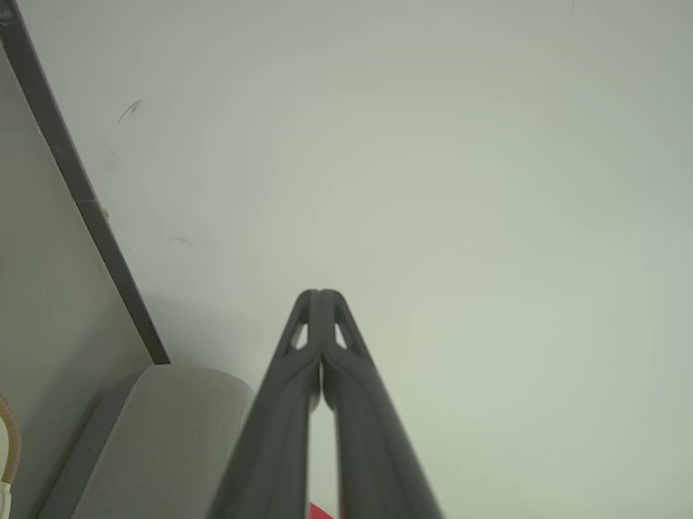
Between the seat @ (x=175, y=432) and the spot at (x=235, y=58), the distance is 26.2 inches.
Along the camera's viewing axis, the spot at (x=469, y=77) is 20.0 inches out.
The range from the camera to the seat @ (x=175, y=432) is 26.3 inches.
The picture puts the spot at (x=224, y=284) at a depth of 30.3 inches.
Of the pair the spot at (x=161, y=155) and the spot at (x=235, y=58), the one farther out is the spot at (x=161, y=155).
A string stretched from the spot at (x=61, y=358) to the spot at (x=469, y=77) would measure 34.5 inches.
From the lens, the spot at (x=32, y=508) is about 22.7 inches away.
